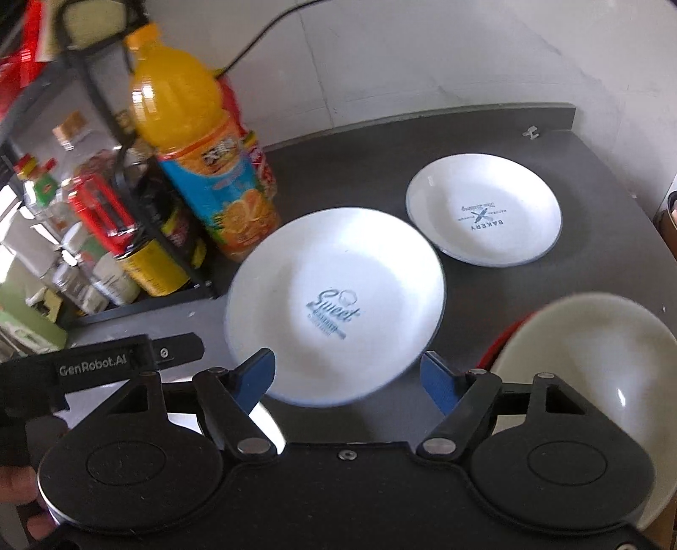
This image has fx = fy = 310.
(1) Checking: how far is pixel x=376, y=278 from my camera right now (centimeters)? Number only.
Solution: 29.5
(2) Checking: how far is pixel x=436, y=196 from my camera right now (centimeters)? Number only.
Solution: 32.7
(3) Checking: how far is pixel x=282, y=276 from my camera right now (centimeters)? Number only.
Solution: 31.3
